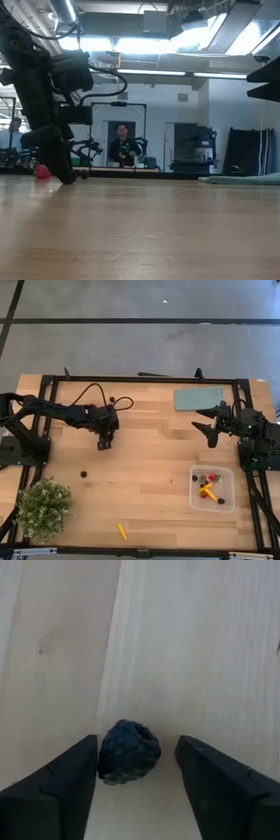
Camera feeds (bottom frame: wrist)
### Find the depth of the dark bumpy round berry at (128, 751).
9.4 centimetres

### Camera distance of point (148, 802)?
10.6 centimetres

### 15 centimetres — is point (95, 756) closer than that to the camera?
yes

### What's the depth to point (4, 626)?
11.4 centimetres

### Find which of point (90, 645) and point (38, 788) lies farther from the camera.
point (90, 645)

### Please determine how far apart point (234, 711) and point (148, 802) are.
5.3 centimetres

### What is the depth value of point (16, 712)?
11.1 centimetres

